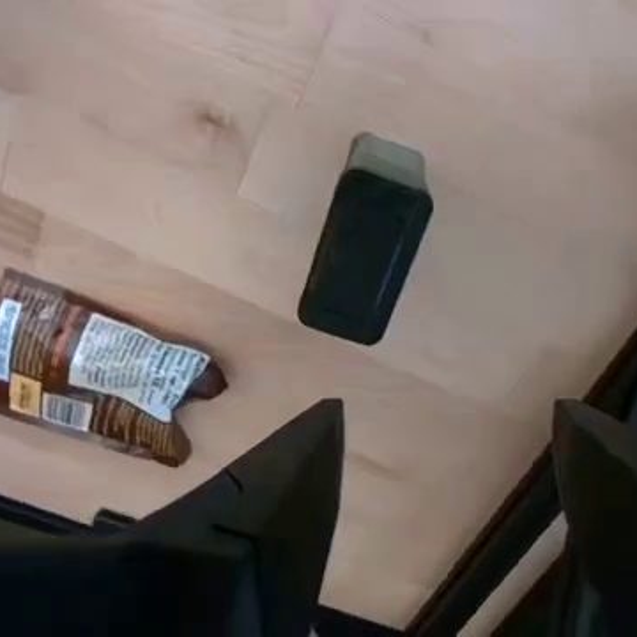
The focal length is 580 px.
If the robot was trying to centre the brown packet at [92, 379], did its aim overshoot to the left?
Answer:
no
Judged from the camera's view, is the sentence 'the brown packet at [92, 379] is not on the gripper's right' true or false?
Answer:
true
